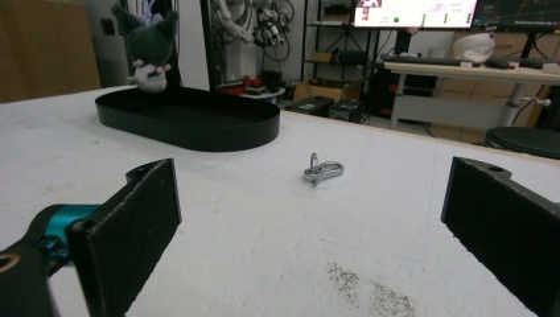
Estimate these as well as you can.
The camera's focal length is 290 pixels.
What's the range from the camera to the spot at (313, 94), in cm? Roughly 256.1 centimeters.
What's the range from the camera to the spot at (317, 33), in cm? Roughly 319.7 centimeters.
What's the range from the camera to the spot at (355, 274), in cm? Roughly 17.2 centimeters.
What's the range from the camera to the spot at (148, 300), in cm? Roughly 15.1 centimeters.
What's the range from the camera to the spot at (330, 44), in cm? Roughly 317.7 centimeters.
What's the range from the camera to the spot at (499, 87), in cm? Roughly 195.6 centimeters.
